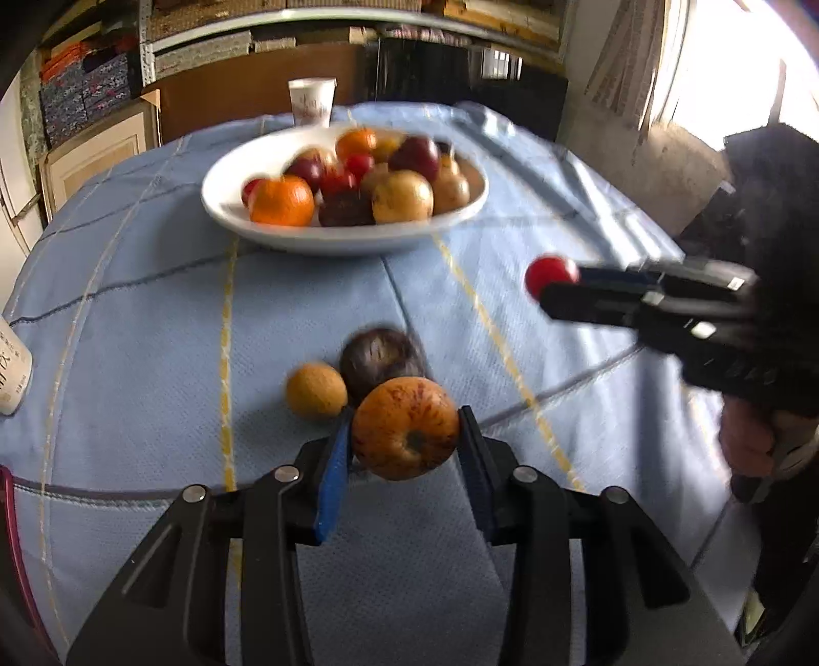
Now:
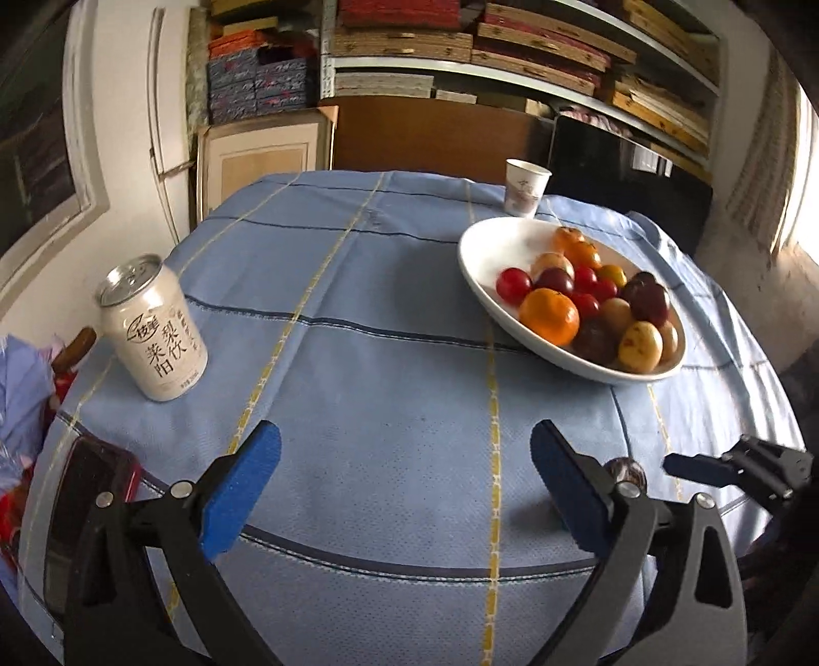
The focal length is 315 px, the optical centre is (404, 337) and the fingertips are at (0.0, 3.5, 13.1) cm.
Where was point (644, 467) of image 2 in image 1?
[428, 334]
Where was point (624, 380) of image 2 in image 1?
[383, 242]
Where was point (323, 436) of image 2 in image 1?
[93, 389]
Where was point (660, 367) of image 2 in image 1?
[440, 217]
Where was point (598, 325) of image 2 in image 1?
[349, 196]
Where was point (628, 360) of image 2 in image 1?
[382, 218]
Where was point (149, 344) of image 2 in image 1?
out of view
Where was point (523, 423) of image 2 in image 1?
[255, 319]
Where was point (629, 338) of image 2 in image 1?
[377, 194]
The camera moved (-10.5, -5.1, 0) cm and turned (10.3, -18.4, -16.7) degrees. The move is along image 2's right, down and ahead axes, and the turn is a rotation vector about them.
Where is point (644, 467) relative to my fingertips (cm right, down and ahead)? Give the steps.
Match in image 1: (428, 334)
Lens distortion: too large to triangulate
Depth by eye ~ 16.4 cm
Right of the camera ~ 17.4 cm
Down from the camera ~ 9.4 cm
Offset = (right, down, depth) - fingertips = (17.4, 9.4, 16.4) - (0.0, 3.5, 13.1) = (17.4, 5.9, 3.3) cm
Between the fingers? no
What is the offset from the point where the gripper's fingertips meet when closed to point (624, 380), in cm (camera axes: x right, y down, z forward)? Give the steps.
Match in image 1: (383, 242)
Lens distortion: too large to triangulate
Depth by eye ~ 18.0 cm
Right of the camera ~ 15.4 cm
Down from the camera ~ 3.0 cm
Offset = (right, down, depth) - fingertips = (15.4, 3.0, 18.0) - (0.0, 3.5, 13.1) = (15.4, -0.5, 4.9) cm
Between the fingers? no
